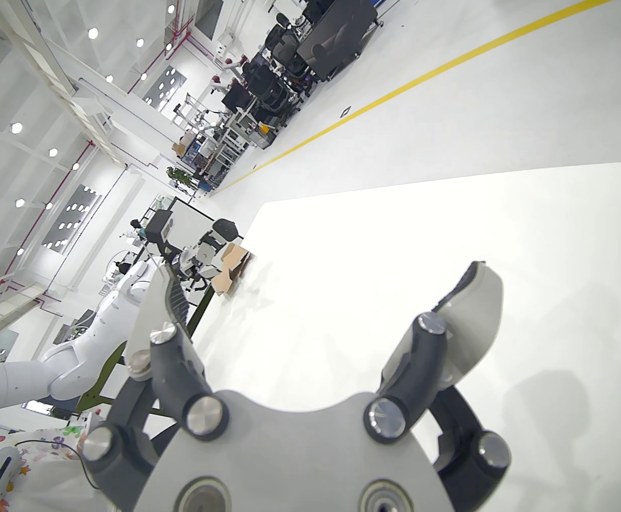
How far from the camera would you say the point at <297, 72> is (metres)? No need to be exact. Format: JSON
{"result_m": 3.2}

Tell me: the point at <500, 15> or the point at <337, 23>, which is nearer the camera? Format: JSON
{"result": "point at <500, 15>"}

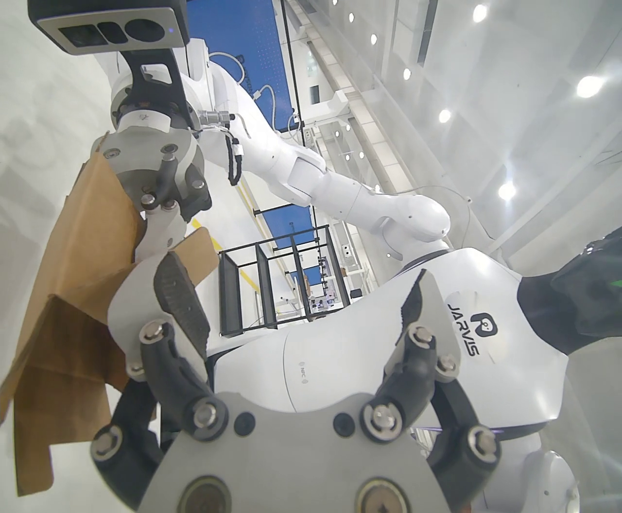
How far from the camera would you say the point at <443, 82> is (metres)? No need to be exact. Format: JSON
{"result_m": 3.6}

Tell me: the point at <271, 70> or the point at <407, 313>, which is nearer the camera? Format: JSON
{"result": "point at <407, 313>"}

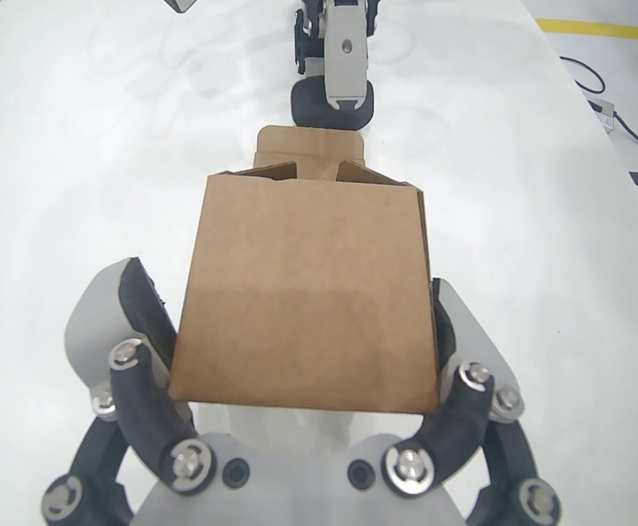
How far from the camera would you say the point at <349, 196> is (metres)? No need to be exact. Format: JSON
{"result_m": 0.1}

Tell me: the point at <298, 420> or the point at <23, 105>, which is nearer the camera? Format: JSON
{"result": "point at <298, 420>"}

